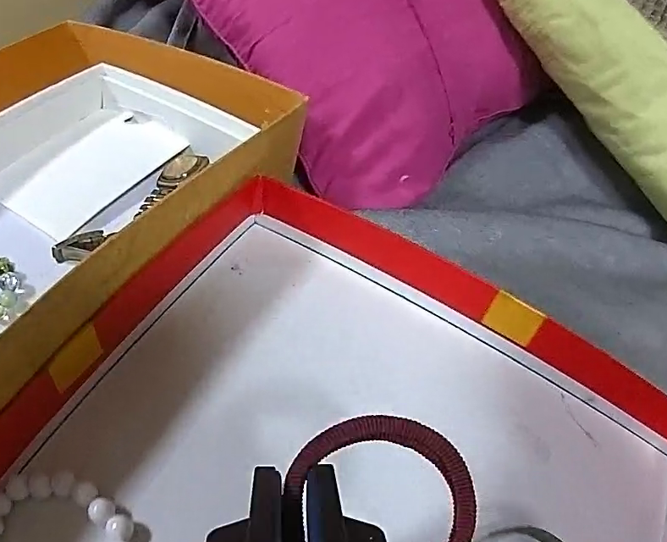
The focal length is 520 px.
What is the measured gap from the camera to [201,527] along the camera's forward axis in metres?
0.155

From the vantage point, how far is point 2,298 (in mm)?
197

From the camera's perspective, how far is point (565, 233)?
0.338m

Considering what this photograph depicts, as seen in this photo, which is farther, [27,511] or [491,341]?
[491,341]

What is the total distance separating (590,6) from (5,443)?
428 mm

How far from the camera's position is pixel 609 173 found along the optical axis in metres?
0.410

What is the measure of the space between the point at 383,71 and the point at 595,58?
0.169m

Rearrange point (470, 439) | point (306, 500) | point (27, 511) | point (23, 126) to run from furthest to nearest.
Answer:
point (23, 126), point (470, 439), point (27, 511), point (306, 500)

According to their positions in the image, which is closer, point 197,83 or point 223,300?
point 223,300

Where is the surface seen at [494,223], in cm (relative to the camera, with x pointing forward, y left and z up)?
(30.7, -9.8, 3.0)

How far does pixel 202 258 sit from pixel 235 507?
0.114 m

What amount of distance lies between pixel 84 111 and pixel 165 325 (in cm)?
17.1

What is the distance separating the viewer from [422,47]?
1.048ft

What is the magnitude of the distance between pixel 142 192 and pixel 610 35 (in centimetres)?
33.7

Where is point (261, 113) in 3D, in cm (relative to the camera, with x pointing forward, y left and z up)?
(27.4, 3.7, 8.7)

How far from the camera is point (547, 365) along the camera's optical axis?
0.231m

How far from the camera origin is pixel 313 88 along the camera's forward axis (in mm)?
288

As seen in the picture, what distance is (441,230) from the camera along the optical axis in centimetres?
29.3

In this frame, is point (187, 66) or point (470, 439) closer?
point (470, 439)

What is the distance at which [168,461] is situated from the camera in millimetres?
169

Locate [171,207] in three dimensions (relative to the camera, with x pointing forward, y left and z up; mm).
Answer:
(195, 62, 26)

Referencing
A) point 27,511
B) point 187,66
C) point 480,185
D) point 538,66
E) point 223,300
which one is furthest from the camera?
point 538,66

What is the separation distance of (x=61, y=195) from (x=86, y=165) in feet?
0.087
